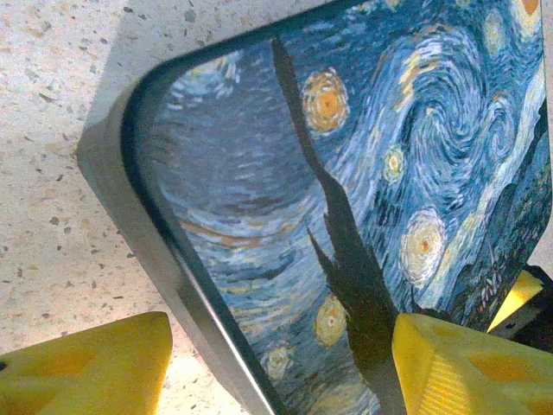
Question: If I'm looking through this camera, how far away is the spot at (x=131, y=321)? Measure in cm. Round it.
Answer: I'd estimate 8 centimeters.

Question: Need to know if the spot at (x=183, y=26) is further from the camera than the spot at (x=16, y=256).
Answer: Yes

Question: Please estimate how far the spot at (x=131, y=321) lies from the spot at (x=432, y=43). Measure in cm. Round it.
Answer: I get 10 centimeters.

